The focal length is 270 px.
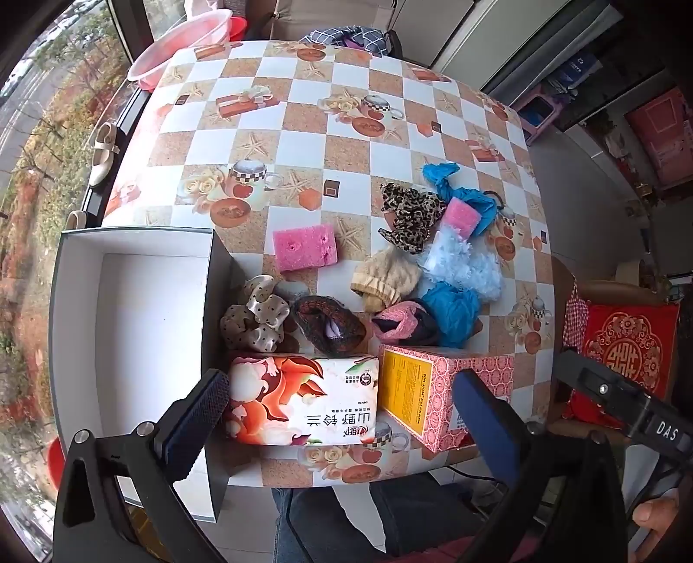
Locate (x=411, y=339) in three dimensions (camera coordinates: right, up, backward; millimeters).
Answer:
(77, -47, -278)

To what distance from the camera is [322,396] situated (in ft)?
0.776

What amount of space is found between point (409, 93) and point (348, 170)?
0.233 metres

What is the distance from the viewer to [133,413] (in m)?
0.241

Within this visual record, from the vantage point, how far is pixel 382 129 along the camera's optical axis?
351mm

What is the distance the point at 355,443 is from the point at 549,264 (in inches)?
18.85

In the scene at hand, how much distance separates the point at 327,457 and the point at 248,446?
0.098 m

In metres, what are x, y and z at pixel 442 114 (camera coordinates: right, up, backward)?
(0.191, 0.336, -0.383)

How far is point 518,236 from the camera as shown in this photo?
390mm

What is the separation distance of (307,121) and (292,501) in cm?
62.9

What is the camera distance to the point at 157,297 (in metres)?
0.266

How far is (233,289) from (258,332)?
0.071 meters

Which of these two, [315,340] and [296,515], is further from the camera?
[296,515]

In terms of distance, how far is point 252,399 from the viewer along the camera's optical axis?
0.223m

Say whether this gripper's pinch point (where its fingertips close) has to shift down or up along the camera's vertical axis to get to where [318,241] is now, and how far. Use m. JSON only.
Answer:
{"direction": "up", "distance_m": 0.096}

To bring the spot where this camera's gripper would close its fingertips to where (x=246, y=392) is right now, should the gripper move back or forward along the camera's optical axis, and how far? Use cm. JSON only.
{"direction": "forward", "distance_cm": 9.3}

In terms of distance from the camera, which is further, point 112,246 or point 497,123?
point 497,123

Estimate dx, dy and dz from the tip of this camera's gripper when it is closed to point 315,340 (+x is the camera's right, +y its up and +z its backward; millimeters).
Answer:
(-23, -7, -114)

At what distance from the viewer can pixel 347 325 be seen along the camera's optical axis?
0.802 ft

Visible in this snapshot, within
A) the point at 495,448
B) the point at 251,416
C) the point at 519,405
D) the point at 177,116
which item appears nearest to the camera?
the point at 495,448

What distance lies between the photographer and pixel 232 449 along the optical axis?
0.873 ft

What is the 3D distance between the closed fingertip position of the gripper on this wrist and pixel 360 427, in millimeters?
148

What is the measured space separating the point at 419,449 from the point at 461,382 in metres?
0.281

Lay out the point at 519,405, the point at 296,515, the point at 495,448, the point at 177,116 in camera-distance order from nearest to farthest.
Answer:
1. the point at 495,448
2. the point at 177,116
3. the point at 296,515
4. the point at 519,405

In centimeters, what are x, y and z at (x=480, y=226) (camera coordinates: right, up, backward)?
(20.1, 9.9, -33.4)

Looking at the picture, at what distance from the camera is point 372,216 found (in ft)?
1.097

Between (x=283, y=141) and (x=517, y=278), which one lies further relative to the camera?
(x=517, y=278)
